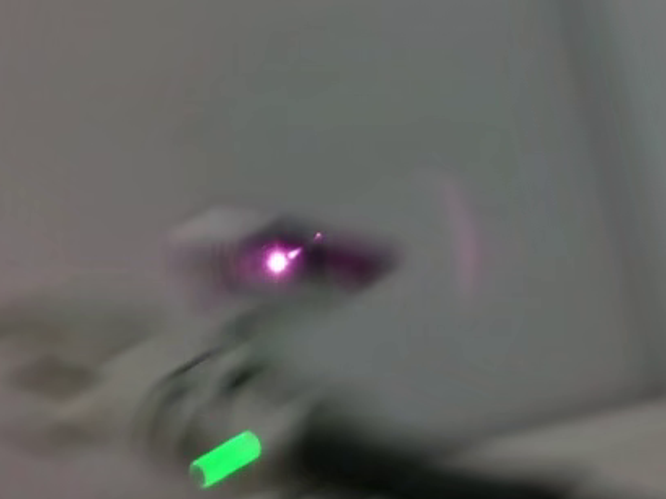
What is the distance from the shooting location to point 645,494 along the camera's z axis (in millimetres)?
628

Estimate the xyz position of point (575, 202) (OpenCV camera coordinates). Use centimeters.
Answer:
(20.3, -4.0, 81.2)

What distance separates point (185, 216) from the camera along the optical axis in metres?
0.77

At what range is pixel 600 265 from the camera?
820mm

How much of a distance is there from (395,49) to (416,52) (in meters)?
0.02

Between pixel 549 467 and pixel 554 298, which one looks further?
pixel 554 298

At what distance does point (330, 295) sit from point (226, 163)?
134mm

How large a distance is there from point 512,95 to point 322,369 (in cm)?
27.3

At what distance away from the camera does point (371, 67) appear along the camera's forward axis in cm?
77.5

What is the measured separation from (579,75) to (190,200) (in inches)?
13.10

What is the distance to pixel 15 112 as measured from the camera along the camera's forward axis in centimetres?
73.9

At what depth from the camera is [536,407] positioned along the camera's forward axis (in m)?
0.82

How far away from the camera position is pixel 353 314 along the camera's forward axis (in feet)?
2.62

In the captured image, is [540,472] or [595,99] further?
[595,99]

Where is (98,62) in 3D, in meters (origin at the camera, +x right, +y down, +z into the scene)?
(-0.173, -0.138, 0.742)

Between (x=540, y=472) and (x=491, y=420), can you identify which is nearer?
(x=540, y=472)

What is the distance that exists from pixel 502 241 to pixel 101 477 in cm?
37.1

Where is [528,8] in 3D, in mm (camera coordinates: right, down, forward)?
(160, -197, 793)

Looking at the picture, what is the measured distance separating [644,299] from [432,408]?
0.20 metres

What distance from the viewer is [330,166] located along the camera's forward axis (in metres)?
0.78

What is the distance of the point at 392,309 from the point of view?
80.1 centimetres
